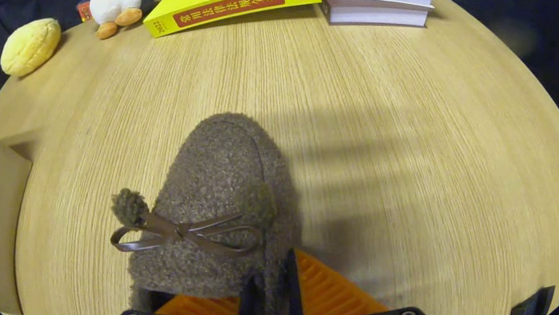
- lens-to-point (319, 38) distance: 29.6 centimeters
- the fuzzy brown shoe seen at (218, 201) distance to camera: 13.5 centimeters
- the fuzzy brown shoe seen at (218, 201) / the wooden table seen at (390, 153) distance: 14.6 centimeters
- the wooden table seen at (390, 153)-point (139, 103) closer to camera: the wooden table seen at (390, 153)
- distance camera to point (418, 40): 28.8 centimeters
- point-to-point distance point (488, 129)–point (196, 40): 38.3 centimeters
- range to point (488, 129): 20.8 centimeters
